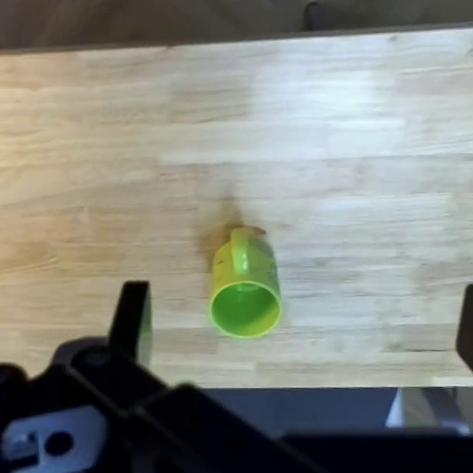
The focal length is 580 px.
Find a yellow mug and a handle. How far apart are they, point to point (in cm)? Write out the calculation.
Yellow mug: pixel (245, 308), depth ~ 72.8 cm
Handle: pixel (241, 234), depth ~ 69.9 cm
Offset across the image ~ 9.5 cm
Depth offset = 72.8 - 69.9 = 2.9 cm
Total distance = sqrt(offset across the image**2 + depth offset**2) = sqrt(9.5**2 + 2.9**2) = 9.9 cm
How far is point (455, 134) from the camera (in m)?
0.65
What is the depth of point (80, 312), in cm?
81.0
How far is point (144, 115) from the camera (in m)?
0.65
